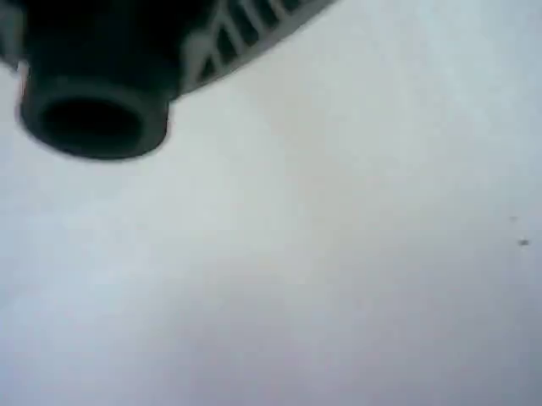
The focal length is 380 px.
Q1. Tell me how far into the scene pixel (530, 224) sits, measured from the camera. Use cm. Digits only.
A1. 19.9

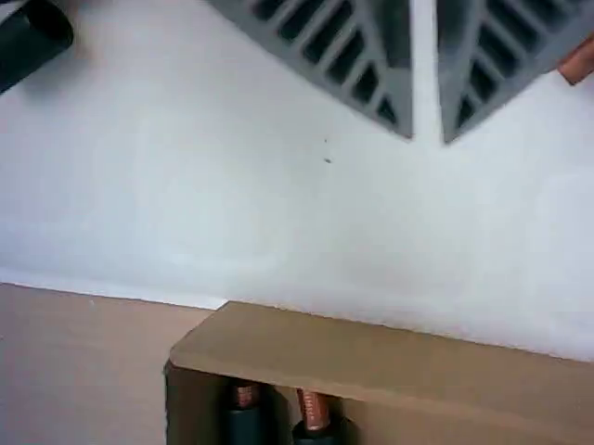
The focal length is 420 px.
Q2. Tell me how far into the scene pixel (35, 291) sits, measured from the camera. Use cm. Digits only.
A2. 20.1

